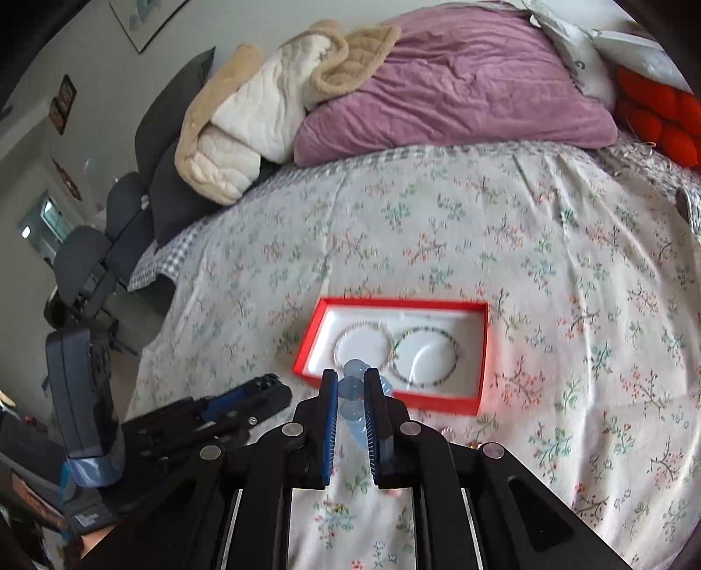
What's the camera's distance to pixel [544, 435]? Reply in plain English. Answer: Looks like 6.9 inches.
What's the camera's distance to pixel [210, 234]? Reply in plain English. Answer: Looks like 25.4 inches.
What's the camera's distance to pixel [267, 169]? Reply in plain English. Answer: Looks like 27.6 inches.
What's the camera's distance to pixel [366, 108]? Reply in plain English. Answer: Looks like 19.3 inches.
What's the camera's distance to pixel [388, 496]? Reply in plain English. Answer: Looks like 8.0 inches.
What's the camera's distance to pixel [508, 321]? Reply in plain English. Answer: Looks like 10.1 inches.
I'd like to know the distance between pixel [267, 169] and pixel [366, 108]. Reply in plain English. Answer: Approximately 14.1 inches.
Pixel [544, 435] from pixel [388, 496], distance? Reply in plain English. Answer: roughly 6.0 inches
